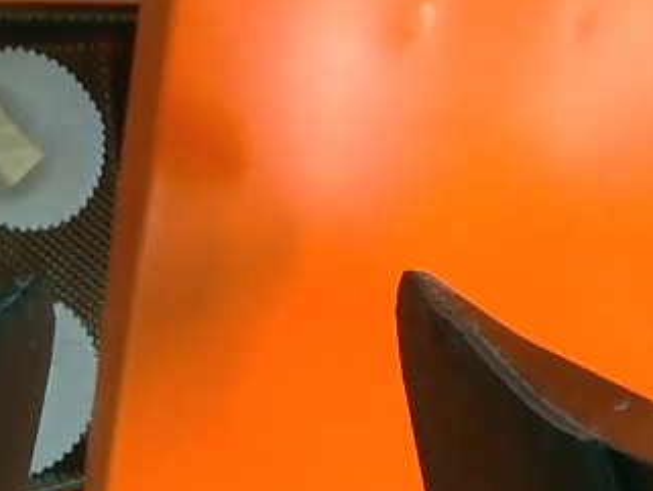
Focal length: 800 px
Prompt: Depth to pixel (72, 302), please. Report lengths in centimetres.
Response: 33.3

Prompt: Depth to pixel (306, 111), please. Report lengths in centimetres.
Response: 16.0

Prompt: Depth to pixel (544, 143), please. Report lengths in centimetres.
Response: 20.1

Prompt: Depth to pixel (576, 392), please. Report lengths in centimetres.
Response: 9.4

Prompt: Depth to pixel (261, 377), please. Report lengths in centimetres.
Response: 18.2

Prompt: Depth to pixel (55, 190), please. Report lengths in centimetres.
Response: 32.7

